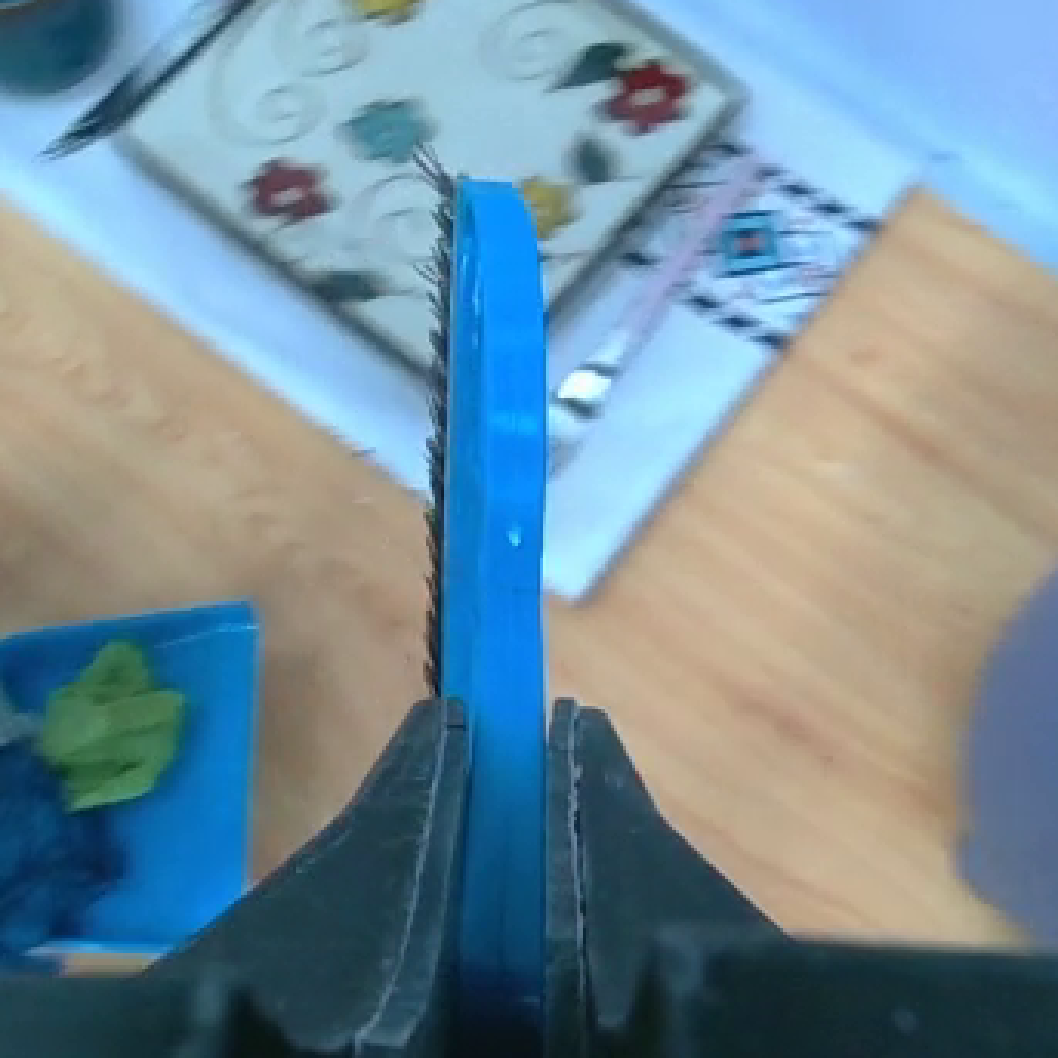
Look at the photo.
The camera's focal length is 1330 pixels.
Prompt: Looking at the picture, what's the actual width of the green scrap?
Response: 4.6 cm.

